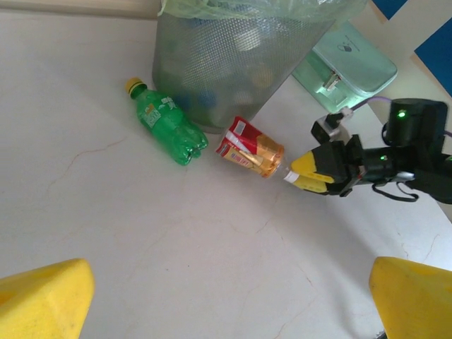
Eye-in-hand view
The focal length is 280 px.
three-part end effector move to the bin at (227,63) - left by 0.3 cm, then up by 3.9 cm, then forward by 31.3 cm
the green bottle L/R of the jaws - left
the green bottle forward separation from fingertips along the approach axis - 32.9 cm
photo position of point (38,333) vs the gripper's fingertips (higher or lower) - lower
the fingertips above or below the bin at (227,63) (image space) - below
